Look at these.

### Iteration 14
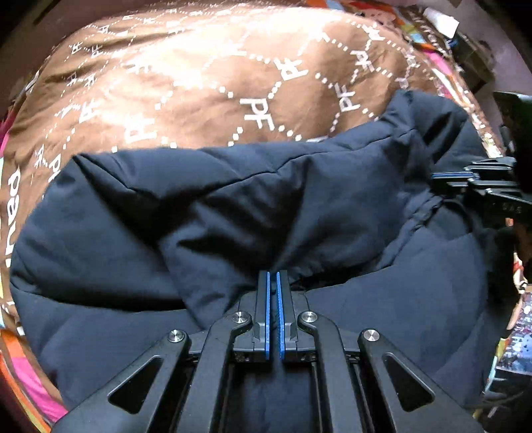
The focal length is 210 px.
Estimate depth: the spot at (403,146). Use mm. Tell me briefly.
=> Roughly 125 millimetres from the viewpoint.
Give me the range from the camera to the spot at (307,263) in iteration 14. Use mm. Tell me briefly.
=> Its depth is about 118 millimetres.

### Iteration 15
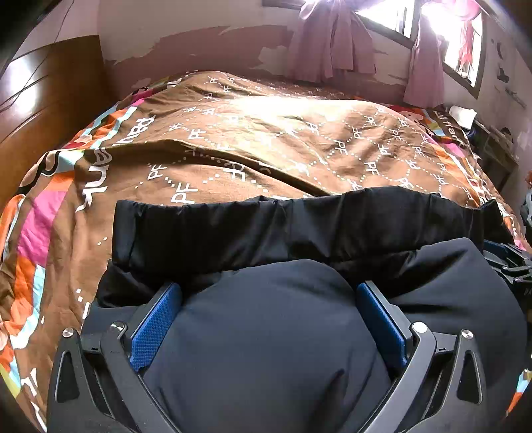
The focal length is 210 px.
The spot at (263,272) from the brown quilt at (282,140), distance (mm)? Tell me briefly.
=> Best guess: 259 millimetres.
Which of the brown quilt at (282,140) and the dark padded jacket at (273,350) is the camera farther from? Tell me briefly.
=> The brown quilt, by depth.
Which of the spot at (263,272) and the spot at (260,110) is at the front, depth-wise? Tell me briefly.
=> The spot at (263,272) sits closer.
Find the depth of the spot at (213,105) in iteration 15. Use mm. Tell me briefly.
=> The depth is 368 millimetres.
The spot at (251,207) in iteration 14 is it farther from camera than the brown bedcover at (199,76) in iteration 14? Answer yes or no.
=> no
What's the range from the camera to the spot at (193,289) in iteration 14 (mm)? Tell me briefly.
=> Estimated at 91 millimetres.
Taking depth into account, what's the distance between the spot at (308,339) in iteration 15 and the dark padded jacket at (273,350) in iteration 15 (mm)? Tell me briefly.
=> Just about 17 millimetres.
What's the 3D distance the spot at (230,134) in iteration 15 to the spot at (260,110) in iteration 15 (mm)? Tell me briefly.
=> Close to 124 millimetres.
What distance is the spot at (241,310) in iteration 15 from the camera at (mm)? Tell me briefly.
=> Looks like 93 millimetres.
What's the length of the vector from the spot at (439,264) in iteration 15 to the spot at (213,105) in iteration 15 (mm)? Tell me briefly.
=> I get 451 millimetres.
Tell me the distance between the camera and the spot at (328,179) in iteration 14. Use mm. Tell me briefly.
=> The depth is 114 millimetres.
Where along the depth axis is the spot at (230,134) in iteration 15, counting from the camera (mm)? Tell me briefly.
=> Roughly 286 millimetres.
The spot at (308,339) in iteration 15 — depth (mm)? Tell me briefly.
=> Estimated at 80 millimetres.
